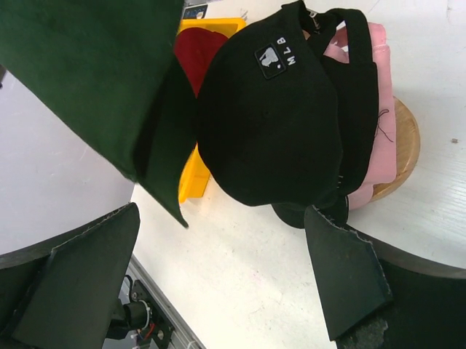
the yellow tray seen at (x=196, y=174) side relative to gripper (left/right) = left
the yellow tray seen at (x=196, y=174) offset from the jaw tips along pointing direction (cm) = 29.0
